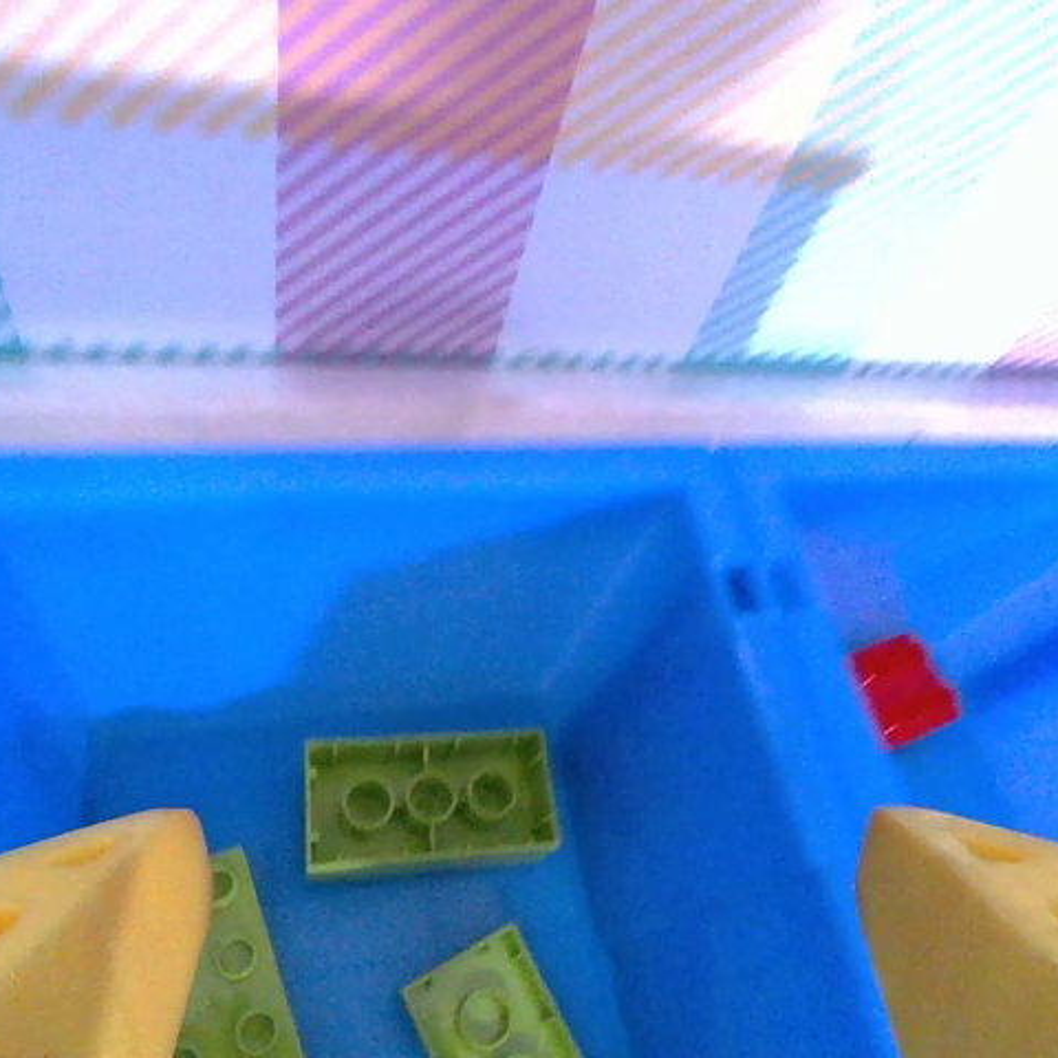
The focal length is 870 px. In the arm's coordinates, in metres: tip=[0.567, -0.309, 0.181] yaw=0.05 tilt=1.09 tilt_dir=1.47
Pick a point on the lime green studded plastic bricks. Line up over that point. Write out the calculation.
Lime green studded plastic bricks: at (430, 801)
Where the gripper would land: (365, 1019)
Gap right in the picture ≈ 0.012 m
Gap up in the picture ≈ 0.051 m
Picture right, in the arm's axes = (cos(yaw), sin(yaw)) = (cos(0.05), sin(0.05)) = (0.999, 0.050)
Picture up, in the arm's axes = (-sin(yaw), cos(yaw)) = (-0.050, 0.999)
Move = gap right · picture right + gap up · picture up = 0.012 · (0.999, 0.050) + 0.051 · (-0.050, 0.999) = (0.009, 0.052) m
Goal = tip + move = (0.567, -0.309) + (0.009, 0.052) = (0.576, -0.257) m
Distance to move = √(0.009² + 0.052²) = 0.053 m
Lined up to begin with (within 0.02 m)? 0.053 ≥ 0.02, so no
